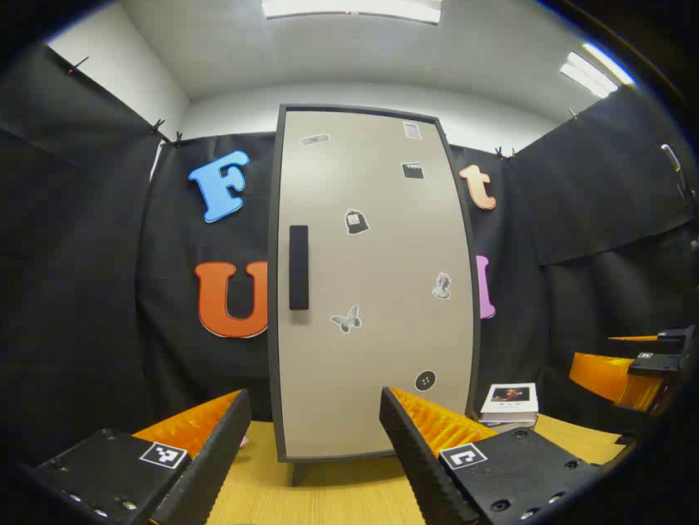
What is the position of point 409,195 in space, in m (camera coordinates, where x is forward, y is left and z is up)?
(0.486, -0.117, 0.145)

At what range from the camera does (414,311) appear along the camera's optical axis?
0.435 m

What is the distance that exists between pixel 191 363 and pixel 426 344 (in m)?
0.786

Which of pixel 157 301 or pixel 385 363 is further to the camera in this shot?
pixel 157 301

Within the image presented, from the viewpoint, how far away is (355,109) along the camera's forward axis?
1.742ft

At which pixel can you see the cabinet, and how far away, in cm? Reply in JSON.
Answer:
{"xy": [375, 282], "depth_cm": 43.7}

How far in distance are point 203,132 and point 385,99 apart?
1353 millimetres

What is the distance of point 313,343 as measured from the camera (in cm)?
39.8

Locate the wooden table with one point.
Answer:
(359, 505)

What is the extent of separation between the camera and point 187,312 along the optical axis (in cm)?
78.1

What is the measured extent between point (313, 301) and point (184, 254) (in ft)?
2.286

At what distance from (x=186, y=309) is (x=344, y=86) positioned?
6.726 ft

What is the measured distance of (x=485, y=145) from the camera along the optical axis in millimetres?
1518

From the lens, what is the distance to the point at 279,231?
0.432 metres

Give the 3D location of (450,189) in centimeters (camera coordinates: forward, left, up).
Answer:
(50.4, -21.1, 17.2)

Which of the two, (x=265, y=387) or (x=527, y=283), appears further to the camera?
(x=527, y=283)

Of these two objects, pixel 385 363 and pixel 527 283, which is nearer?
pixel 385 363

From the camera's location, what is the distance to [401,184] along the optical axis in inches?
19.28

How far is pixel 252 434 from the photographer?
60.9 cm
